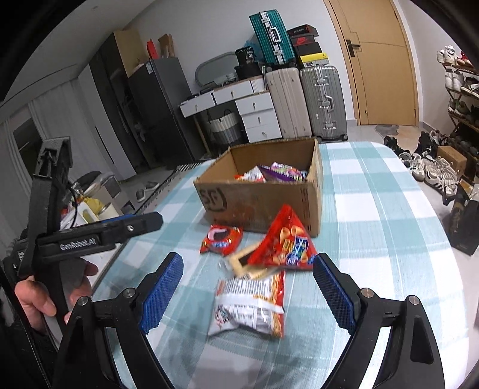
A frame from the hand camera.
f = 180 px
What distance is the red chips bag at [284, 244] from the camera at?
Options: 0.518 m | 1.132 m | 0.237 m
0.237 m
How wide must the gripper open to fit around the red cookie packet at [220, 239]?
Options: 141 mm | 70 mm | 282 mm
70 mm
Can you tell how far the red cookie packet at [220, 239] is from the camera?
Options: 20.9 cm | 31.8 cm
31.8 cm
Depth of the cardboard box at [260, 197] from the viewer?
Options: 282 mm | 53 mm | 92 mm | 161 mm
282 mm
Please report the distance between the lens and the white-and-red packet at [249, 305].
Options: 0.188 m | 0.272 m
0.188 m
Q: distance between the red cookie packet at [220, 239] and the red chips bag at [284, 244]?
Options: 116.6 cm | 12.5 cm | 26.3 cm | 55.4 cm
12.5 cm
